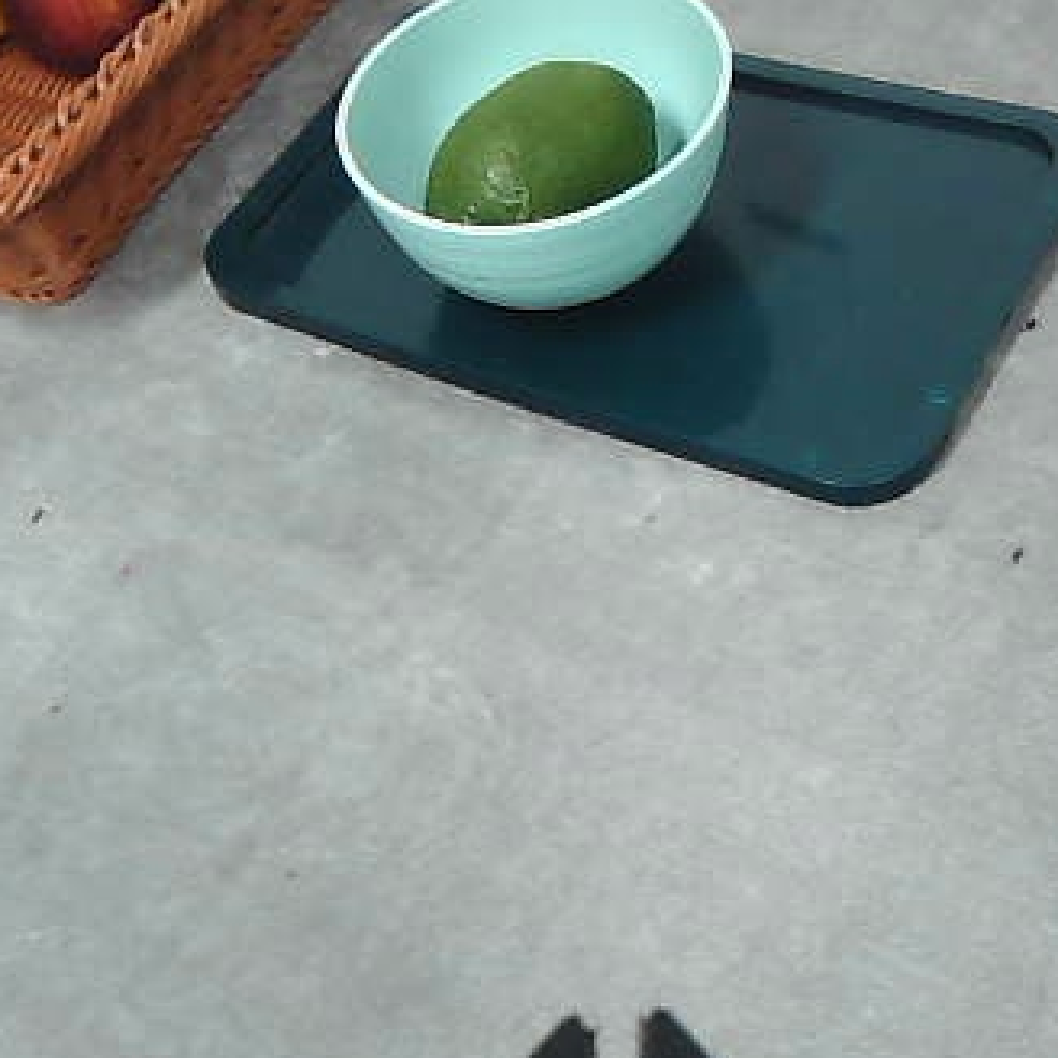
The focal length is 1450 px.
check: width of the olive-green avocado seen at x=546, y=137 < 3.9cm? nope
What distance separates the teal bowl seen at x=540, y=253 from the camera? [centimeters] roughly 41.5cm
